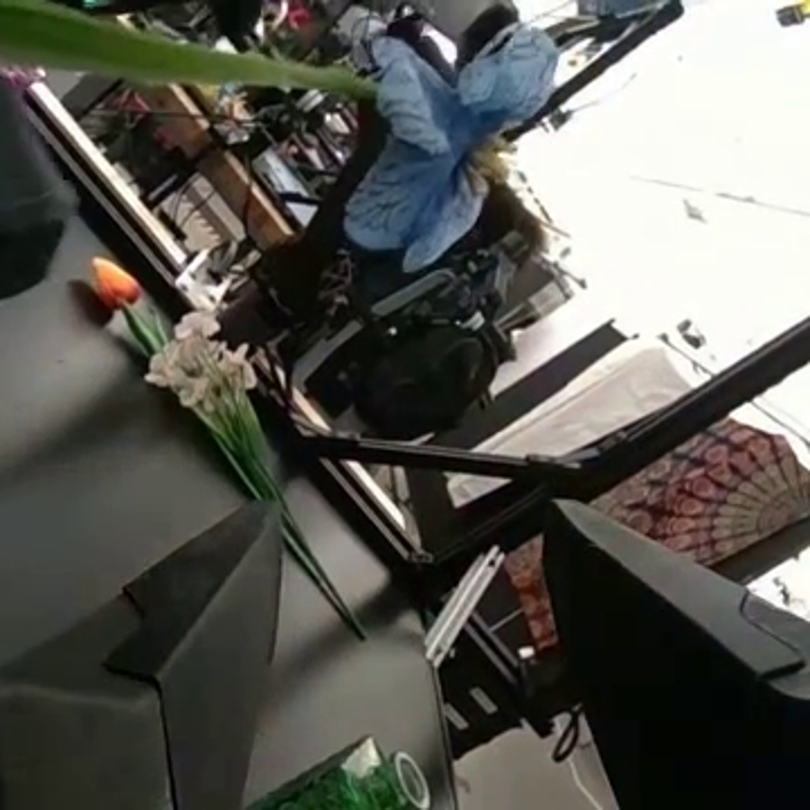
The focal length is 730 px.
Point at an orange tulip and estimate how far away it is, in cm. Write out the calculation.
Pixel: (118, 291)
Endpoints: (92, 263), (132, 303)
Span in pixels = sqrt((132 - 92)^2 + (303 - 263)^2) = 57 px
True span ≈ 4.3 cm
Depth = focal length * true span / span in pixels = 730 * 4.3 / 57 = 55.1 cm
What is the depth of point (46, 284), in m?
0.526
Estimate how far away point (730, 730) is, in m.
0.061
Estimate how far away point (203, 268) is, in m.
0.832
